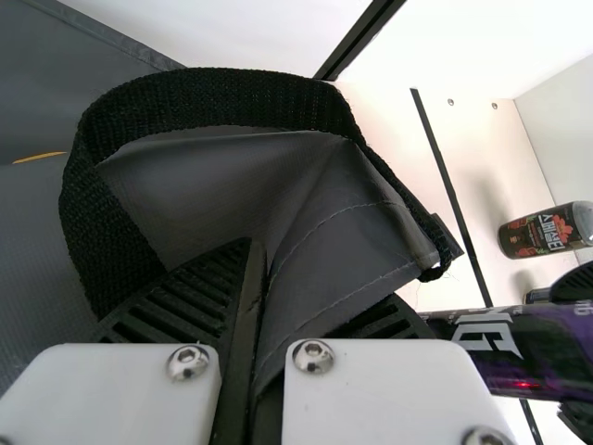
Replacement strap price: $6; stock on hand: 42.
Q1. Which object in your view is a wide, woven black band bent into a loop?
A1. It is a fabric strap.

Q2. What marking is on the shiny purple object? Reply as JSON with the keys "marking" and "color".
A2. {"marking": "angular logo", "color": "white"}

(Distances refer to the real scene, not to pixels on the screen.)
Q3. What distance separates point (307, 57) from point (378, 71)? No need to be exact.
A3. 0.13 m

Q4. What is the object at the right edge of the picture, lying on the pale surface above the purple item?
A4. It is a dark can with red decoration and white lettering.

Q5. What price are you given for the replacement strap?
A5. $6

